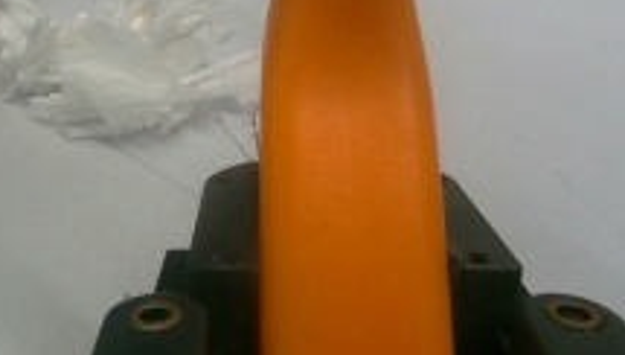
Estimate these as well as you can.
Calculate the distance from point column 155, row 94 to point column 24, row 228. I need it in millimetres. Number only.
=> 74
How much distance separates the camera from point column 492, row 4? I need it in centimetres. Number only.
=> 31.4
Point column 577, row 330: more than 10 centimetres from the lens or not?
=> no
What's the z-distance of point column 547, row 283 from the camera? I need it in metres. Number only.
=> 0.208
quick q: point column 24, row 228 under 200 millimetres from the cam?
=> no
